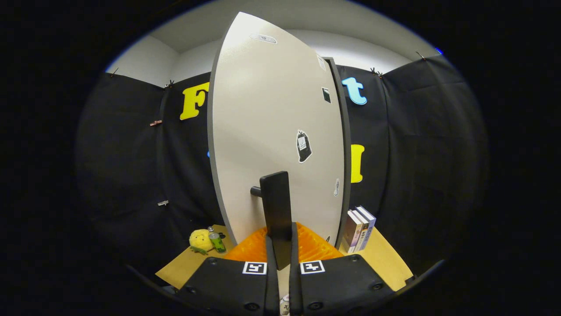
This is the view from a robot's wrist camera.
Operator: Could you figure out which of the spot at [366, 167] and the spot at [229, 246] is farther away?
Robot: spot at [366, 167]
Operator: For the log: distance between the spot at [203, 224] and the spot at [182, 95], in cm?
Robot: 110.3
Operator: How much distance lies between the spot at [366, 167] and the spot at [208, 219], point to point, in cm?
Robot: 114.5
Operator: Say the depth of the spot at [203, 224]. I need it in cm.
Robot: 82.8
Operator: Given 40 cm, is the spot at [182, 95] nearer the camera than that?
Robot: nope
